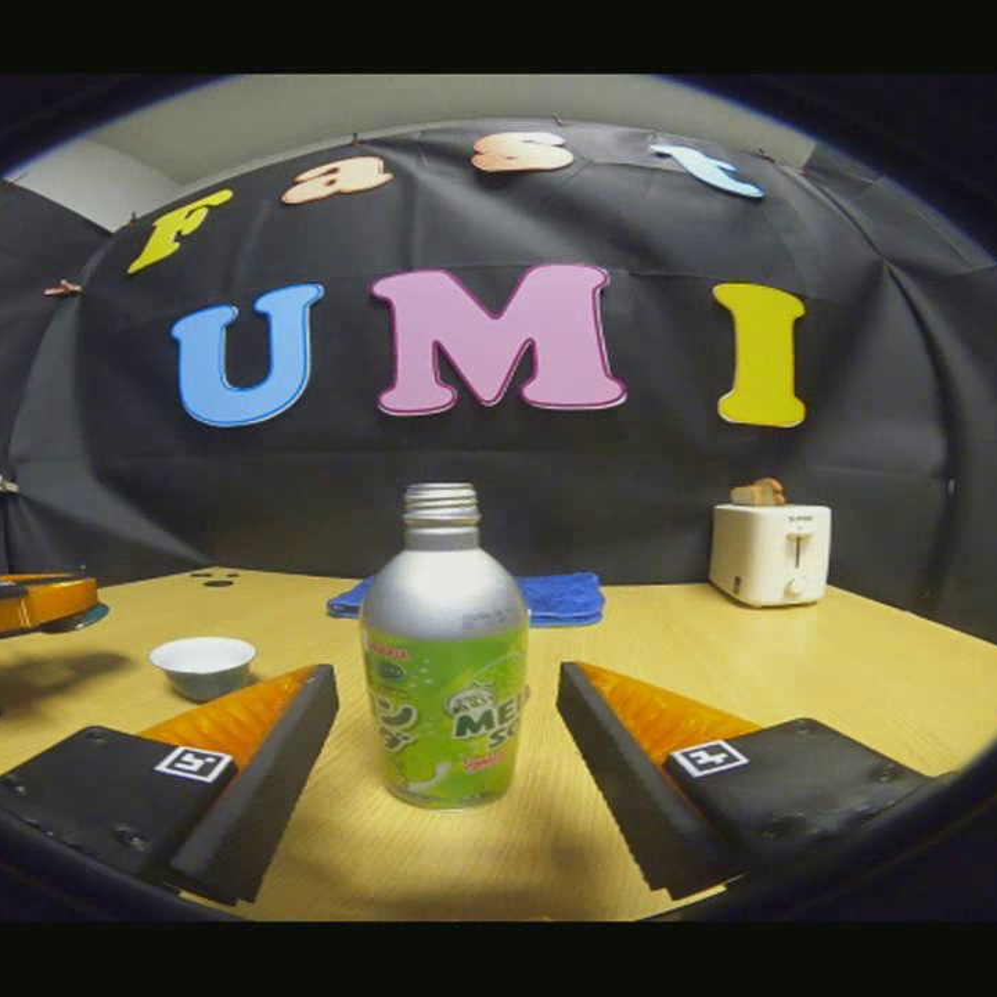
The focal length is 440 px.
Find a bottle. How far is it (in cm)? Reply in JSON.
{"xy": [443, 607], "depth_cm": 13.4}
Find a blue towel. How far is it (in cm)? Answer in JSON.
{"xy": [567, 600], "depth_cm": 50.5}
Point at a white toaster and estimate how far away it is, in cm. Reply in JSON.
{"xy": [769, 537], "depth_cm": 39.6}
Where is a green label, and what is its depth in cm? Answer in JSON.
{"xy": [443, 683], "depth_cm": 13.5}
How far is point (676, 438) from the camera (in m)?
0.553
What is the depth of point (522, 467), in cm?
61.5
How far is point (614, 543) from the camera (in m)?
0.612
